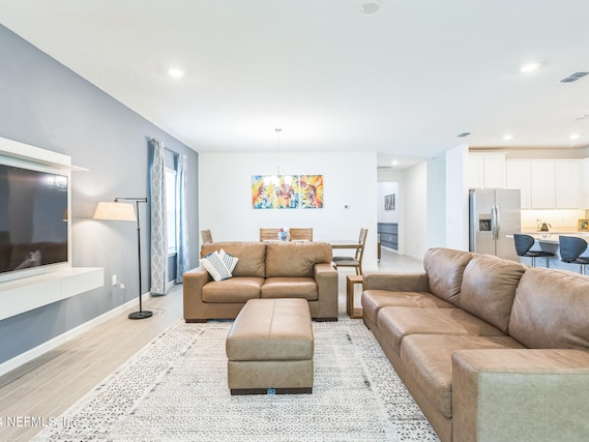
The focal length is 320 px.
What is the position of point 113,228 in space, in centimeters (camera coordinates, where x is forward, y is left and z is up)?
(387, 220, -9)

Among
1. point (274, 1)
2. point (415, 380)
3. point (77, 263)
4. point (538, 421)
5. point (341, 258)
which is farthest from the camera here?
point (341, 258)

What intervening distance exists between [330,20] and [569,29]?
1900 mm

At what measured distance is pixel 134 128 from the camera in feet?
14.4

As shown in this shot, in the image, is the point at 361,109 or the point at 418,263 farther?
the point at 418,263

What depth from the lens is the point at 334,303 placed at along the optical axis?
11.4 ft

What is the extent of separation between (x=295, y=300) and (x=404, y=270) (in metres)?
4.60

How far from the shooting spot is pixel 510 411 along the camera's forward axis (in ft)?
4.06

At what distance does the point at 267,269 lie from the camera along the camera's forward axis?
13.2 ft

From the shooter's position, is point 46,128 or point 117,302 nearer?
point 46,128

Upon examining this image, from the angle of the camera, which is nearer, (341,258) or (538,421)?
(538,421)

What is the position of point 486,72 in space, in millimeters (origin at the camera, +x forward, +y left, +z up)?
(3231, -1955, 1510)

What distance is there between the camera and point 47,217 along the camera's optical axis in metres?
2.74

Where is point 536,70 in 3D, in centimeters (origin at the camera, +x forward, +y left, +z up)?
(319, -245, 151)

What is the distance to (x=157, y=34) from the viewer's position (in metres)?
2.54

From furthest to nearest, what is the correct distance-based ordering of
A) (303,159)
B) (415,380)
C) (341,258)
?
(303,159) > (341,258) > (415,380)

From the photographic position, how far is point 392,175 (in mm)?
9931

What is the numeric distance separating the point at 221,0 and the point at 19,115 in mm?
1911

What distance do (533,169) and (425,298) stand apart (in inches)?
219

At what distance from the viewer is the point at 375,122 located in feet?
16.1

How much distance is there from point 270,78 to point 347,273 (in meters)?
4.25

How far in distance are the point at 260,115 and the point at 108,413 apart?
3.78m

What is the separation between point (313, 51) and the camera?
281 centimetres
